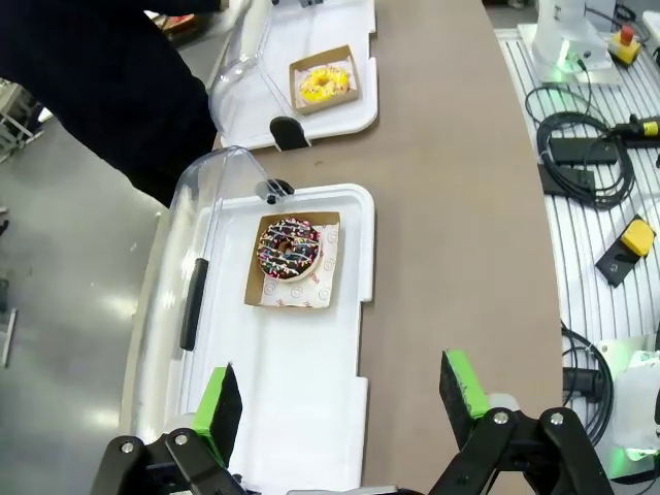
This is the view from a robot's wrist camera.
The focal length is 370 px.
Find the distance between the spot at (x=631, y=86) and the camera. Around 63.2 centimeters.
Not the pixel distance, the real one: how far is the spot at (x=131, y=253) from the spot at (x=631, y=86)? Around 240.9 centimeters.
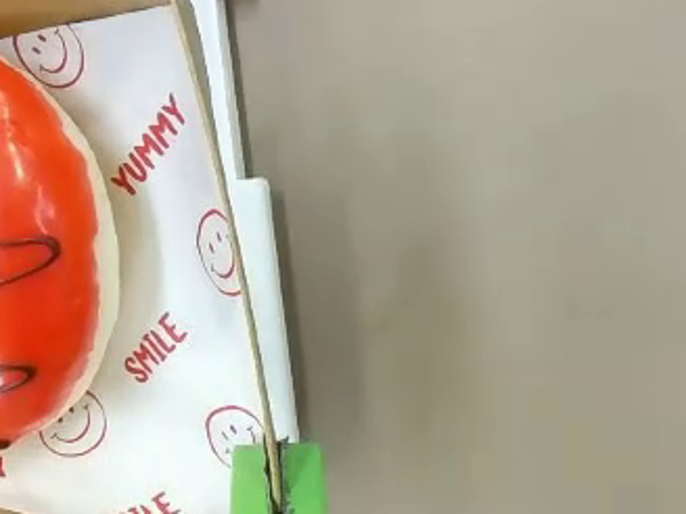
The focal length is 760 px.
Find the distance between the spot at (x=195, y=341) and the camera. Around 15.5 centimeters.
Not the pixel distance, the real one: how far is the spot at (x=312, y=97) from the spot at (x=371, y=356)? Around 14.0 centimeters.
